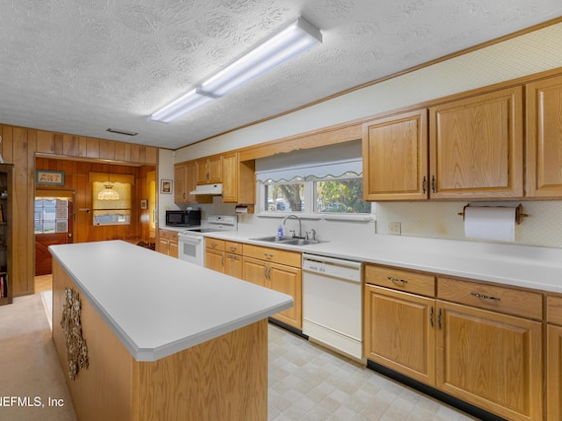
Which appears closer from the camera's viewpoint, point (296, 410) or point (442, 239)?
point (296, 410)

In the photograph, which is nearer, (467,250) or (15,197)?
(467,250)

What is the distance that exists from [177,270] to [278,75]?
1767mm

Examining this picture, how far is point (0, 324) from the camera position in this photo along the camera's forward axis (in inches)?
116

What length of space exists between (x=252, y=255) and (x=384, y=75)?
85.4 inches

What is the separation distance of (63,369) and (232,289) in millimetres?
1906

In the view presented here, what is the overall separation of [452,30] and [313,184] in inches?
74.7

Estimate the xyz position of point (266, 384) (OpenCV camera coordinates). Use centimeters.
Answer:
(-6, 73, 117)

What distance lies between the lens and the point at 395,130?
2301 millimetres

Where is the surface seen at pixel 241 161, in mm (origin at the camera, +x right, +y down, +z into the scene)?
(-547, -673, 3818)

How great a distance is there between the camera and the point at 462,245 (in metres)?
2.20

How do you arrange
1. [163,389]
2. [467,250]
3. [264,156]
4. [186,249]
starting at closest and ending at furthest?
[163,389]
[467,250]
[264,156]
[186,249]

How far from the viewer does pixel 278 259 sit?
9.42ft

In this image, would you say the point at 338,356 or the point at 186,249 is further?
the point at 186,249

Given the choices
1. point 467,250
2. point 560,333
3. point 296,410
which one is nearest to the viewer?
point 560,333

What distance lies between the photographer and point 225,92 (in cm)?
256

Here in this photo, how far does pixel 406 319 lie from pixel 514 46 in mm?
1924

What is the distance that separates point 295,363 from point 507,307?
60.0 inches

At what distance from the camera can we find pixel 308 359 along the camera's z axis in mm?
2388

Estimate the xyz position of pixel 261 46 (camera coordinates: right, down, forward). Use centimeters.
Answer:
(-14, -111, 190)

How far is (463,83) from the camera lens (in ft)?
6.70

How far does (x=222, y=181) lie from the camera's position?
411 cm

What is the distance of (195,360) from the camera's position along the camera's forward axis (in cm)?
95
